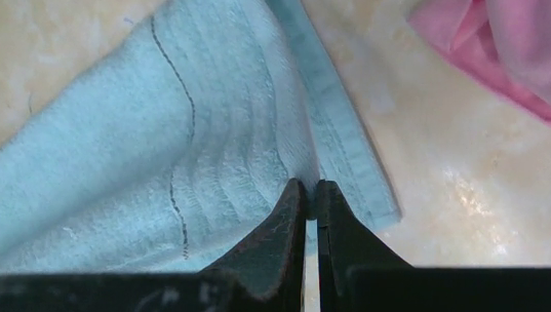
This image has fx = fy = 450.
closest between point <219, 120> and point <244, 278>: point <244, 278>
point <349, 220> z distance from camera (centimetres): 10
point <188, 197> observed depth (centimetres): 21
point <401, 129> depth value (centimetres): 20
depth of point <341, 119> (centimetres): 21
